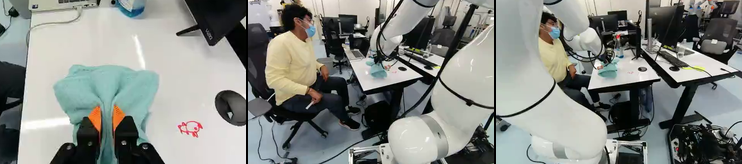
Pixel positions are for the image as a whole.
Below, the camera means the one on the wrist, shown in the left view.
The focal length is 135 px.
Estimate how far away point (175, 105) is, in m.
0.32
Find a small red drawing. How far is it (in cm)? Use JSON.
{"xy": [190, 129], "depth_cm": 30.1}
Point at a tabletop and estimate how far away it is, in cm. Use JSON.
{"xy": [83, 41], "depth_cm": 39.4}
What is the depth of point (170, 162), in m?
0.27
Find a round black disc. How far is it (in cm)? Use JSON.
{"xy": [232, 108], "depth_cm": 32.2}
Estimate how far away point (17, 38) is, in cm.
138.7
